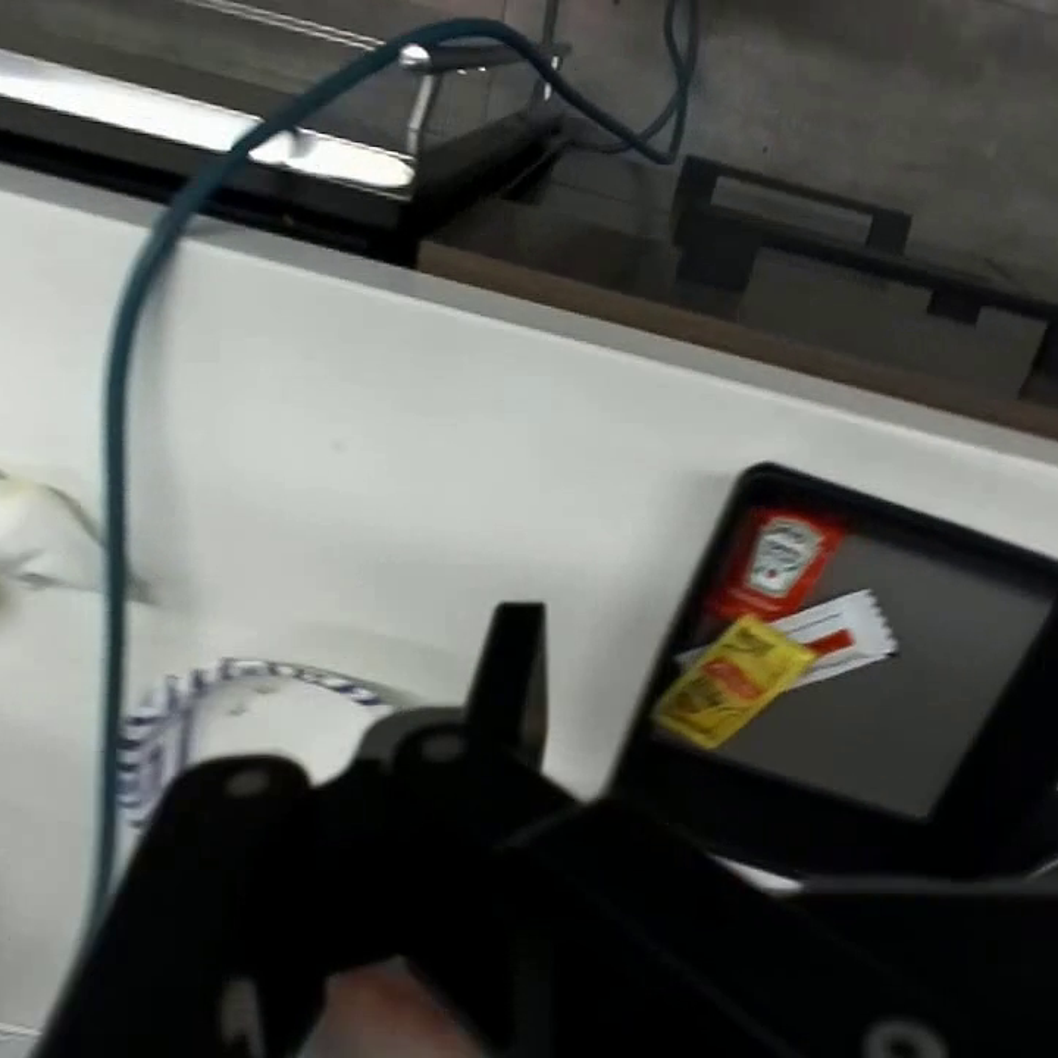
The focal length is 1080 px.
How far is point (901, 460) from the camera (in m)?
0.436
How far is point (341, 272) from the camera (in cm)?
42.2
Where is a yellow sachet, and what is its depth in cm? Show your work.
Position in the image: (756, 663)
Edge pixels: (702, 653), (759, 711)
Span in pixels = √((759 - 702)² + (711 - 653)²) = 81 px
True span ≈ 3.7 cm
Distance = focal length · true span / span in pixels = 1080 · 3.7 / 81 = 49.3 cm
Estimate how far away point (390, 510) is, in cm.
45.7
